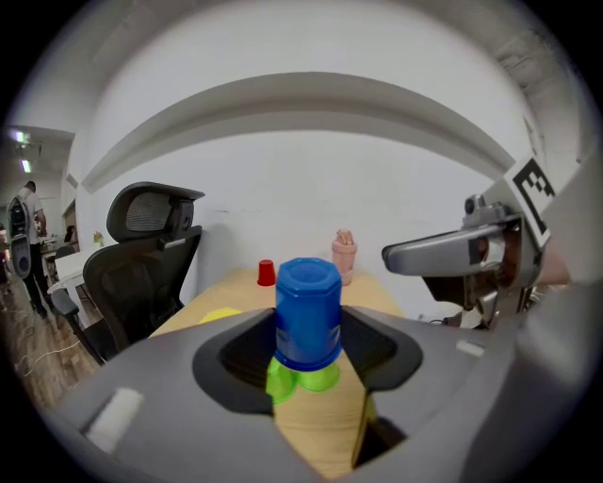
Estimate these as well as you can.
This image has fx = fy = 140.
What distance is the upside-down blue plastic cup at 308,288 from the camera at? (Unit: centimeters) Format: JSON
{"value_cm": 9.7}
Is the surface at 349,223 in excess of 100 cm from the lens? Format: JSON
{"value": false}
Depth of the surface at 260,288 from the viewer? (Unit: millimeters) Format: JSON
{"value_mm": 442}
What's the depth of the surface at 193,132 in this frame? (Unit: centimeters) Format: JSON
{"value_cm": 50.4}
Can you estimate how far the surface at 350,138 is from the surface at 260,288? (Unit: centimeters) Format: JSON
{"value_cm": 67.1}
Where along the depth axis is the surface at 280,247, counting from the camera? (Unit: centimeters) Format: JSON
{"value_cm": 59.2}
